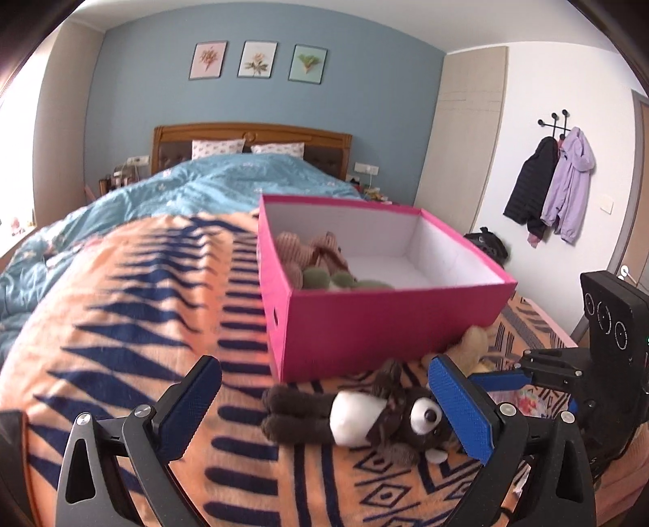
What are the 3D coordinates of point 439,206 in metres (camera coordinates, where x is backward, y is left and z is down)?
(-2.102, -1.063, -0.751)

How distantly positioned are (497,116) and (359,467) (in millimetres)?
2260

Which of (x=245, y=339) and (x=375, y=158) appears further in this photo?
(x=375, y=158)

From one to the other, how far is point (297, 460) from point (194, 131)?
2.301 metres

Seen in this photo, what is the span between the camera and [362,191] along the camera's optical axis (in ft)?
7.302

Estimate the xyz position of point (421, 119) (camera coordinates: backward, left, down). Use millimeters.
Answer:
(-1955, -947, -1664)

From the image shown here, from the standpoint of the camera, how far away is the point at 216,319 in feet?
0.865

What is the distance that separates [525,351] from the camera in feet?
0.572

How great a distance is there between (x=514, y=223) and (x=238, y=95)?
7.882 ft

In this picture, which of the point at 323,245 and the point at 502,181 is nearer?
the point at 323,245

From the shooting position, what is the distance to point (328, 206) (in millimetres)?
377

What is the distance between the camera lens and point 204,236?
414mm

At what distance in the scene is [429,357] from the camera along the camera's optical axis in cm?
26.4

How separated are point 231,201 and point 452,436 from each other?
3.409ft

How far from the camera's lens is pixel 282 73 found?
1.536 m

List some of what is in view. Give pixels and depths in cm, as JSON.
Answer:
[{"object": "green plush", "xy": [325, 280], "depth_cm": 24.2}, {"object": "orange patterned blanket", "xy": [134, 308], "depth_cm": 24.2}, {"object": "pinkish corduroy plush", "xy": [312, 251], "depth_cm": 31.7}, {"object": "blue quilt", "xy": [211, 183], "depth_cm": 115.0}, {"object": "pink box", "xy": [365, 328], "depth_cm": 20.0}]

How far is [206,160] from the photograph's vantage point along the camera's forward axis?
149.4cm

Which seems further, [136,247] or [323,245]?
[136,247]
